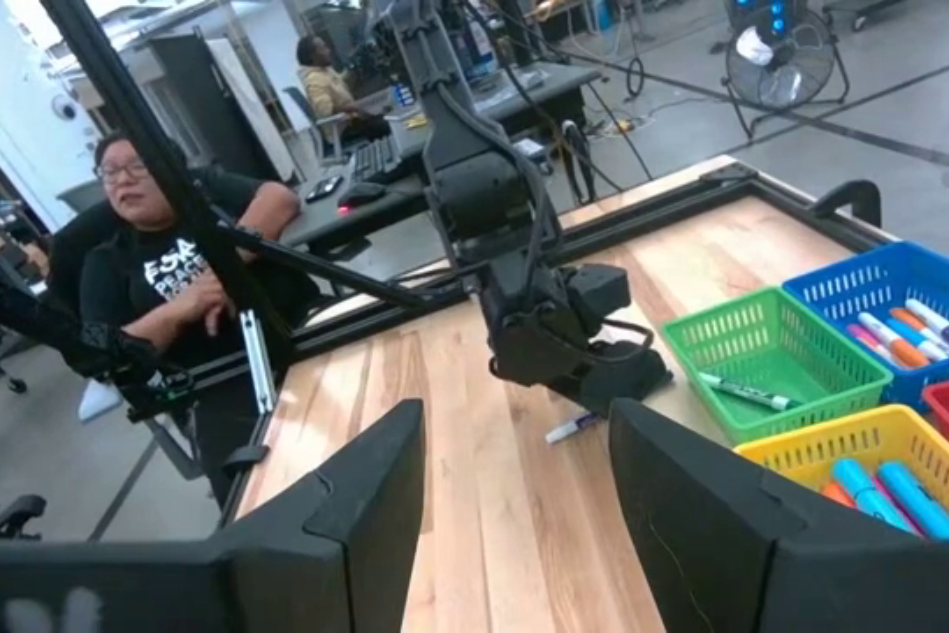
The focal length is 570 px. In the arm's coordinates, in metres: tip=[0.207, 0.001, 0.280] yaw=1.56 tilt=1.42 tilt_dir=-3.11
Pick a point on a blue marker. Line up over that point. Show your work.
Blue marker: pixel (927, 512)
Spot straight below the gripper: below the picture
Offset right in the picture ≈ 0.189 m
Offset up in the picture ≈ 0.143 m
Picture right, in the arm's axes = (cos(yaw), sin(yaw)) = (cos(1.56), sin(1.56)) = (0.011, 1.000)
Picture up, in the arm's axes = (-sin(yaw), cos(yaw)) = (-1.000, 0.011)
Move = offset right · picture right + offset up · picture up = 0.189 · (0.011, 1.000) + 0.143 · (-1.000, 0.011) = (-0.141, 0.191) m
New position = tip + move = (0.207, 0.001) + (-0.141, 0.191) = (0.066, 0.192) m
Distance to move = √((-0.141)² + 0.191²) = 0.237 m
Lined up already (within 0.02 m)? 0.237 ≥ 0.02, so no
